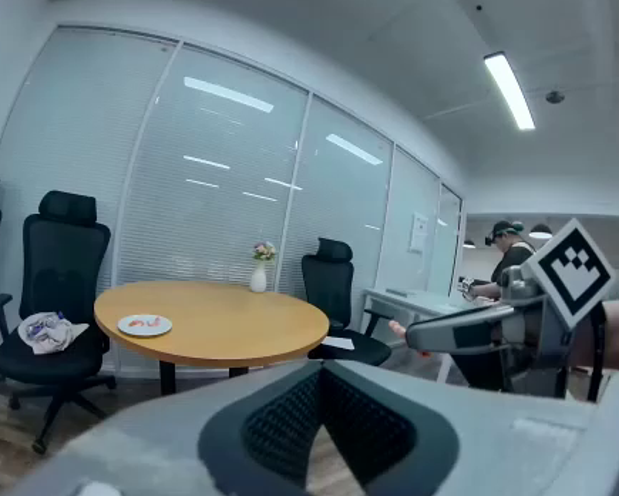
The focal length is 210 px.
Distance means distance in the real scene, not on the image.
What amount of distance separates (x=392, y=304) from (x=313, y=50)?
7.910 ft

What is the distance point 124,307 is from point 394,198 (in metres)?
2.34

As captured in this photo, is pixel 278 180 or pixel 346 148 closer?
pixel 278 180

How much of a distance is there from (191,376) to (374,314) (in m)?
1.42

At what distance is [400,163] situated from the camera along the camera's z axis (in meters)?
2.21

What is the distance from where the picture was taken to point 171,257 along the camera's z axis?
3.904 ft

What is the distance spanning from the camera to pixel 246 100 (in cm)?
133.2

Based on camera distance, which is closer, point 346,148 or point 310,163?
point 310,163

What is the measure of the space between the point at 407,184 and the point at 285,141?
5.028 feet

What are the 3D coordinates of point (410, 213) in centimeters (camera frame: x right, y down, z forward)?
(117.8, -41.0, 234.5)

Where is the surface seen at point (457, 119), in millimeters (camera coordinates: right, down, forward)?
(2214, -1947, 2549)

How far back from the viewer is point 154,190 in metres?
1.11

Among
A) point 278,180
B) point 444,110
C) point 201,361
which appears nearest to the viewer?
point 201,361

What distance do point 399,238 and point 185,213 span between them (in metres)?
2.04

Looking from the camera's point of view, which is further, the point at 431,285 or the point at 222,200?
the point at 431,285

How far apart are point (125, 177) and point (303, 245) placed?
1284 millimetres

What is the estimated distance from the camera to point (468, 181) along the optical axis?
3247 millimetres

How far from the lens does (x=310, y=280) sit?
1467mm

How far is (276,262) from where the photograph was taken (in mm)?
1539

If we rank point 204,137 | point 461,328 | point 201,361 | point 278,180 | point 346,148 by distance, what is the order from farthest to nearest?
point 346,148 > point 278,180 > point 204,137 > point 201,361 > point 461,328

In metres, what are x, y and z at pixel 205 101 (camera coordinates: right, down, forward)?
(-0.697, -0.977, 1.196)

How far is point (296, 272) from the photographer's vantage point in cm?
163.3

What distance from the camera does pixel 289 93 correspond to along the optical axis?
1491 mm
